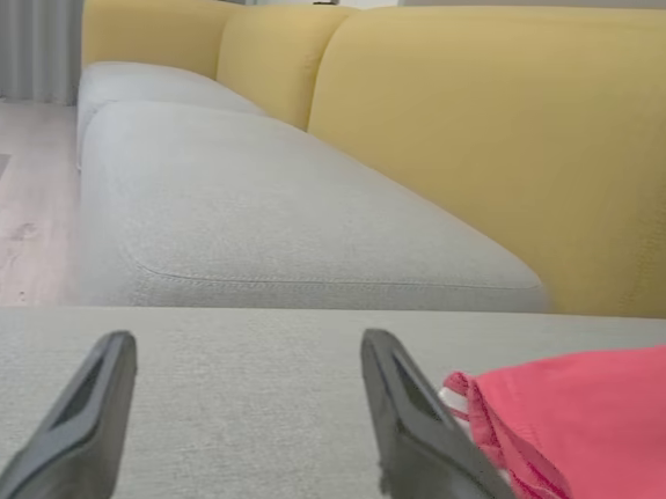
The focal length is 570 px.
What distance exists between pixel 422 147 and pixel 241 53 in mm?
1467

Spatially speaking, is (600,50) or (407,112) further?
(407,112)

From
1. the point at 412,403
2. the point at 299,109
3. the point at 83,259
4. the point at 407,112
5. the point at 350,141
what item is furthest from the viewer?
the point at 299,109

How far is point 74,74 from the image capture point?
3309mm

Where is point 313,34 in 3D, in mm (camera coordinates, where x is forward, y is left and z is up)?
(1714, 64, 623)

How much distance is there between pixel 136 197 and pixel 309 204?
0.737 feet

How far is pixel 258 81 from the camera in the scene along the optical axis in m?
2.079

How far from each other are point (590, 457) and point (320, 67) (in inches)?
60.72

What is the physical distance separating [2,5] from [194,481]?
365.6 cm

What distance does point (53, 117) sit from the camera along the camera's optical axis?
289.7 cm

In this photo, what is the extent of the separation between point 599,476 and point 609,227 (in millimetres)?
581

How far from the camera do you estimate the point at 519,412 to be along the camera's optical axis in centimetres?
27.1

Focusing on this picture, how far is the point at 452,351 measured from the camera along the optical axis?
401mm

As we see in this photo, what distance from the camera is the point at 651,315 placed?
29.62 inches

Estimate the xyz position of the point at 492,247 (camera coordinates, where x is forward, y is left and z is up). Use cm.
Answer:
(80.8, -21.2, 0.1)

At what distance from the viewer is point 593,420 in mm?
259

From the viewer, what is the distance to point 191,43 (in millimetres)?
2667

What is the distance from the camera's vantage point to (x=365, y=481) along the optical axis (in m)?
0.250

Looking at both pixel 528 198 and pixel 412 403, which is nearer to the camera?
pixel 412 403

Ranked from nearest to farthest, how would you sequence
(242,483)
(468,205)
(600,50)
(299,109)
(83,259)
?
1. (242,483)
2. (83,259)
3. (600,50)
4. (468,205)
5. (299,109)

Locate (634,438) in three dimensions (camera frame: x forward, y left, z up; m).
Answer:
(0.251, -0.127, -0.080)

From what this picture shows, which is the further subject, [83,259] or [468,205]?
[468,205]

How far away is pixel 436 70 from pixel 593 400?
0.959 m
